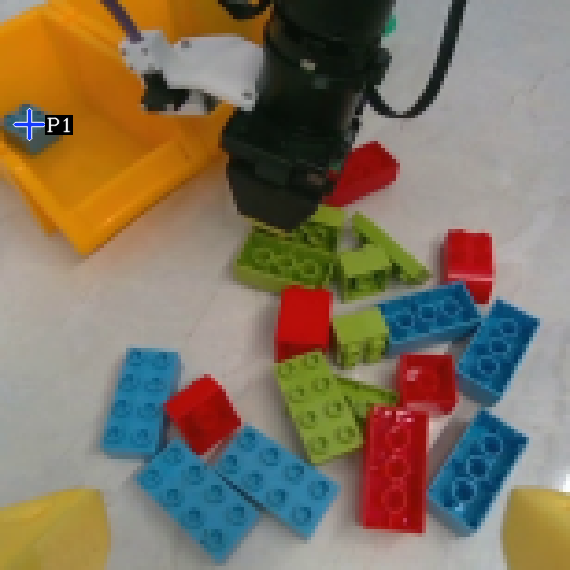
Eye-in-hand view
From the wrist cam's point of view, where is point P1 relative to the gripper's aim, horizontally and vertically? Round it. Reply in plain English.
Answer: Jog 21cm left and 3cm up.
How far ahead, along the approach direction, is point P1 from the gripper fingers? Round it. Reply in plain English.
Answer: Estimated 37cm.
